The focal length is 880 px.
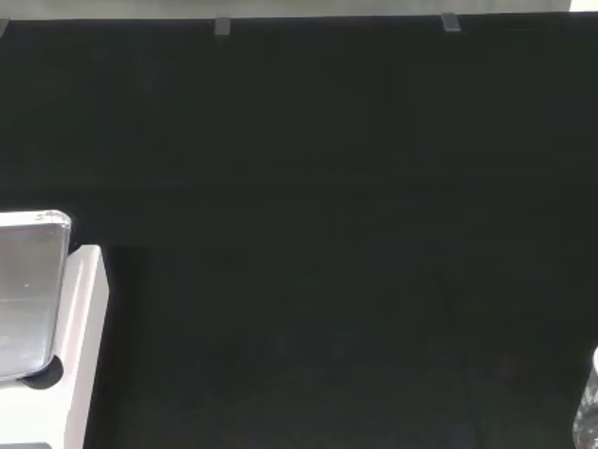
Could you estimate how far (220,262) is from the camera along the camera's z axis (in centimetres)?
73.7

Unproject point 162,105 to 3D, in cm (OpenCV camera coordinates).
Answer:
(-14.2, -12.5, 92.0)

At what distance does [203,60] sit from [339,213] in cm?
30.6

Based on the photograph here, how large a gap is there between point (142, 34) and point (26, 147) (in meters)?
0.243

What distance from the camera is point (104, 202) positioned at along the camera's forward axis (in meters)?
0.796

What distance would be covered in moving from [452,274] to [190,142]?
0.975 feet

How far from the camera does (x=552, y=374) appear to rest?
653 mm

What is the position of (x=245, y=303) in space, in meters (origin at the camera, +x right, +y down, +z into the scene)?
(-0.043, 0.063, 0.703)

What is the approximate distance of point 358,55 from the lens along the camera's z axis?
1.004 m

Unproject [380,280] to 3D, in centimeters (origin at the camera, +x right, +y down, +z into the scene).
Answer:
(6.6, 4.6, 72.5)

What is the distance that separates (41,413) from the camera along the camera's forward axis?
21.47 inches

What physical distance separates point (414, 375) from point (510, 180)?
0.261 m

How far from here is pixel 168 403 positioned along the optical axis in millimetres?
626

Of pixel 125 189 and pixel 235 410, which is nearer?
pixel 235 410

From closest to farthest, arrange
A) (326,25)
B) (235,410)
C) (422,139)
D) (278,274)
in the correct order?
(235,410), (278,274), (422,139), (326,25)

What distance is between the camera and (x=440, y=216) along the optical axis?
789 millimetres

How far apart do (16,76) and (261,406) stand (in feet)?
1.716

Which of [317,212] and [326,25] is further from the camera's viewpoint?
[326,25]

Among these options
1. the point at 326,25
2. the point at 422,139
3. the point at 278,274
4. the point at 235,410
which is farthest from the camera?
the point at 326,25

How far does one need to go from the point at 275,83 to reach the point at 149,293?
0.338 meters

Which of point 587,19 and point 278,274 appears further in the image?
point 587,19

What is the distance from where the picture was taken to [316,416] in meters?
0.619

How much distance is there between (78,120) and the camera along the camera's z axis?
895 mm
